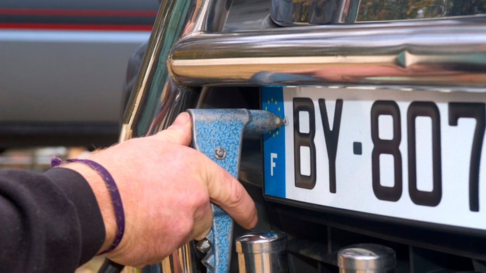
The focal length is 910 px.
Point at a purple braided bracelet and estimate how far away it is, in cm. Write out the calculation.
Location: (112, 195)
Endpoints: (82, 159), (124, 230)
Size in the image = √((124 - 82)² + (230 - 159)²) = 82 px
Actual size ≈ 6.2 cm
Depth = focal length × actual size / size in the image = 910 × 6.2 / 82 = 68.8 cm
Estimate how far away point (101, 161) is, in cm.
71.3
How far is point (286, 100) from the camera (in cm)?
73.9
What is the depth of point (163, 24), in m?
0.827
